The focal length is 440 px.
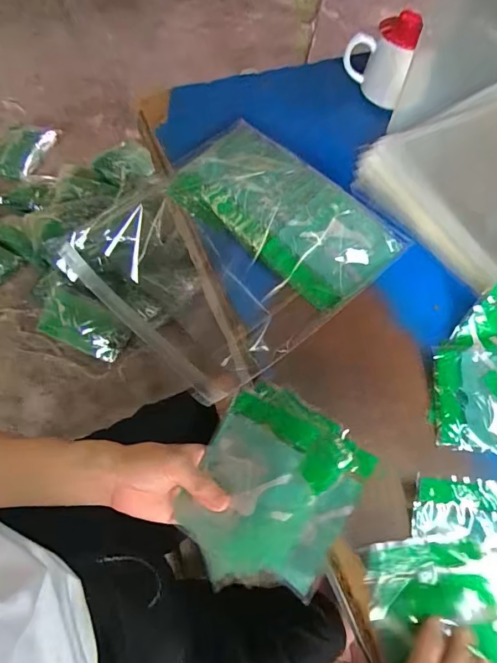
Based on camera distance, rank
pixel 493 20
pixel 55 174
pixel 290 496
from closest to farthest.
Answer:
1. pixel 290 496
2. pixel 493 20
3. pixel 55 174

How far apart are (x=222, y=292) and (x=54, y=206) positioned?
1.090 metres

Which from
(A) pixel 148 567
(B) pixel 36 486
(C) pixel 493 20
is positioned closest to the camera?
(B) pixel 36 486

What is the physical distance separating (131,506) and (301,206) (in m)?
0.386

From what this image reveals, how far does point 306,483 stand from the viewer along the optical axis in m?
0.359

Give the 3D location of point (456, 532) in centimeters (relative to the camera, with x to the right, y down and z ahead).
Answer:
(18.8, 18.1, 37.6)

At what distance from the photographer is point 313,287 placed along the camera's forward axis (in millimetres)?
500

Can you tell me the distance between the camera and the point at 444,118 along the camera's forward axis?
0.621 meters

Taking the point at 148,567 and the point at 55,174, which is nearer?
the point at 148,567

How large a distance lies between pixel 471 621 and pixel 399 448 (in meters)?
0.151

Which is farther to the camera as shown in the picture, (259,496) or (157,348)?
(157,348)

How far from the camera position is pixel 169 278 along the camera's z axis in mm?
1288

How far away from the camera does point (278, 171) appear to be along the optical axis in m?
0.563

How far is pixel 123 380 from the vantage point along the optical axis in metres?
1.278

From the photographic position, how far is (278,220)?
530 mm

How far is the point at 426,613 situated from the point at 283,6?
84.69 inches

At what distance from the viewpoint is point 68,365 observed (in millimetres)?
1274

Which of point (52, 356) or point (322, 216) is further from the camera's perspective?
point (52, 356)

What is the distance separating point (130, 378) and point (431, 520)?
1.040 m

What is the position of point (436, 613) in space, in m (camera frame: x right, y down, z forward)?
(0.157, 0.235, 0.346)

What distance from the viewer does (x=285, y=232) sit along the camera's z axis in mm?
524

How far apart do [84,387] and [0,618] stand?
99.5cm

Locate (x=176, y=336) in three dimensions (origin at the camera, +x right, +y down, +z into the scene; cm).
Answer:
(-21.6, 1.7, 133.2)
